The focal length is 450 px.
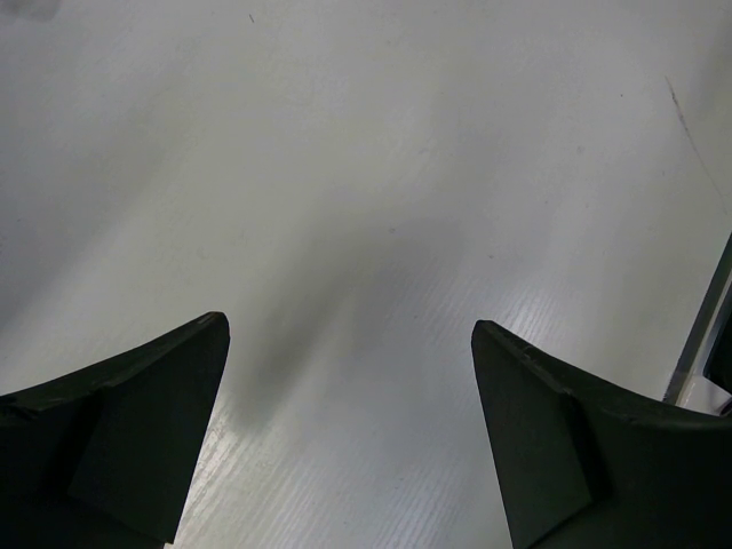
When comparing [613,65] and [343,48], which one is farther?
[613,65]

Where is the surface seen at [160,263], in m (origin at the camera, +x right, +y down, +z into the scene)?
(-0.112, -0.008, 0.244)

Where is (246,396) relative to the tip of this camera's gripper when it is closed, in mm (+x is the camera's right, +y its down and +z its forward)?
(-57, 46, 88)

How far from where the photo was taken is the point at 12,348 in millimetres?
226

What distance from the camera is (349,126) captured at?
0.28 m

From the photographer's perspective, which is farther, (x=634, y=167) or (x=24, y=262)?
(x=634, y=167)

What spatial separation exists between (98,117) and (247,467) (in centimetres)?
21.2

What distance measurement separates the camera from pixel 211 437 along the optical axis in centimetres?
23.1

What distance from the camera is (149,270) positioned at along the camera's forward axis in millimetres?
242

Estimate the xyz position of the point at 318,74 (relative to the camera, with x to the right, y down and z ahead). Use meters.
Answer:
(-0.030, -0.127, 0.278)

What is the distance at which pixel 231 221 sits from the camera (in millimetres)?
254

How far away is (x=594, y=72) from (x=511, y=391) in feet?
0.94

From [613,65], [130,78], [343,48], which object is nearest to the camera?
[130,78]

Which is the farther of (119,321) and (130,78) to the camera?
(130,78)

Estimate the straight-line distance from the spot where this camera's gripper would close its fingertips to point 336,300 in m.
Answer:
0.10

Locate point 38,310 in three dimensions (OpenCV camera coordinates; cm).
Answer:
(-17.0, 1.6, 23.1)

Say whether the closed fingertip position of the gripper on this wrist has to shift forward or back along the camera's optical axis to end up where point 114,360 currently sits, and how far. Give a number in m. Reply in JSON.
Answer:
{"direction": "back", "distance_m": 0.049}

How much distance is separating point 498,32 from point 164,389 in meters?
0.31

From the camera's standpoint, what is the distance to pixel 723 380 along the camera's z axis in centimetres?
27.1

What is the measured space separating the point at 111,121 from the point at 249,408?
0.592 feet

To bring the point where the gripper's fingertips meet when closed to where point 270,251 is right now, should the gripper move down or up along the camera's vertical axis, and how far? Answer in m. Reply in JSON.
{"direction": "up", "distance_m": 0.032}

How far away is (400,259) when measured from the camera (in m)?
0.26

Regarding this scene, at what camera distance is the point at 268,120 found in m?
0.27

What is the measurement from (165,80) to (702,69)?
0.37 m

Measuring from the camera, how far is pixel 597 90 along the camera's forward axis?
306 millimetres

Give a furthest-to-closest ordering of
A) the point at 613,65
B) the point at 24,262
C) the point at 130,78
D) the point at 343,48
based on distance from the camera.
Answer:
the point at 613,65 > the point at 343,48 > the point at 130,78 > the point at 24,262

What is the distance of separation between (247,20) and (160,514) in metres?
0.28
